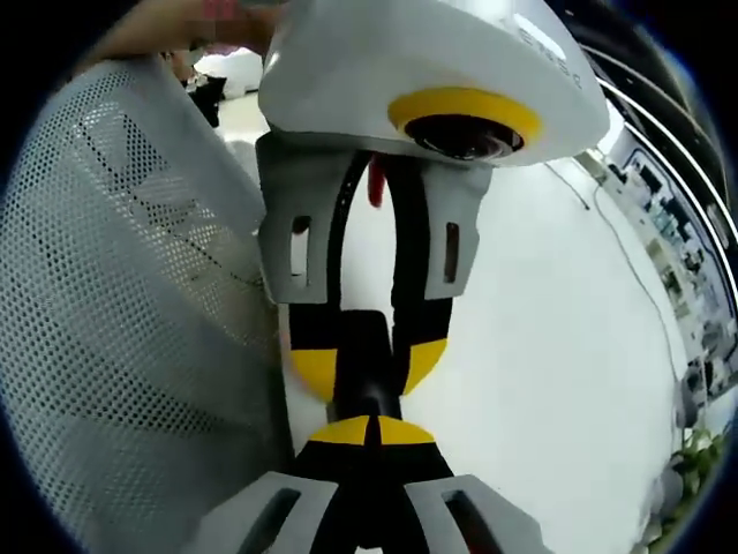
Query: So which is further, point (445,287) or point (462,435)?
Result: Point (462,435).
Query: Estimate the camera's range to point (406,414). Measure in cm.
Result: 14.4 cm.
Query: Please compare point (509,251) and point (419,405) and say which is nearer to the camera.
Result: Point (419,405).
